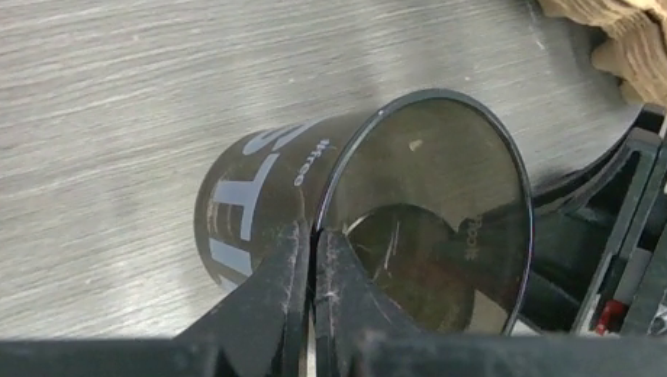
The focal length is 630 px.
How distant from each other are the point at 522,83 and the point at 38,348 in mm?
477

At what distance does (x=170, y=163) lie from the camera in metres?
0.36

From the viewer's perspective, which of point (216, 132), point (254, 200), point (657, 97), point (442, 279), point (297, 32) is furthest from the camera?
point (657, 97)

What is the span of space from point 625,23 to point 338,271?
412mm

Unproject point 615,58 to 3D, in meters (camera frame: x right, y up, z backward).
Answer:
(0.218, 0.101, -0.486)

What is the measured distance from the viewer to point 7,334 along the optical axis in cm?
31.8

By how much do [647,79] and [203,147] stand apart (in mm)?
320

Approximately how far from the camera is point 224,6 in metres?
0.38

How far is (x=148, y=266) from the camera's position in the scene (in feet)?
1.15

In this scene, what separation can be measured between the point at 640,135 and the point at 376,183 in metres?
0.12

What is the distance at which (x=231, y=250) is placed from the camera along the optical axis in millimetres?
195

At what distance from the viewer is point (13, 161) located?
323 mm

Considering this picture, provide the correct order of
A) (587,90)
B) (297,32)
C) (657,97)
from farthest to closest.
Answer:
(587,90), (657,97), (297,32)

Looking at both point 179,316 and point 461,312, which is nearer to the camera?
point 461,312

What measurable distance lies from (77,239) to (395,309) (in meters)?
0.28

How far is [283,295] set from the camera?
0.10 m

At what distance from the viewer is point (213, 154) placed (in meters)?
0.37

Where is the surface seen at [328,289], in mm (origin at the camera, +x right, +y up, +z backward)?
(-1, -16, -103)

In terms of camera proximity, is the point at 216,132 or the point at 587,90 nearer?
the point at 216,132

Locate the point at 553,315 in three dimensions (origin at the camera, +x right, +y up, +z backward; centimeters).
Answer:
(9.9, -5.7, -28.8)

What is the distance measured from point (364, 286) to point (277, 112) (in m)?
0.29

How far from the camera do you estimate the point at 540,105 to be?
48.1cm

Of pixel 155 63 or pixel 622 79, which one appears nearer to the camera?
pixel 155 63
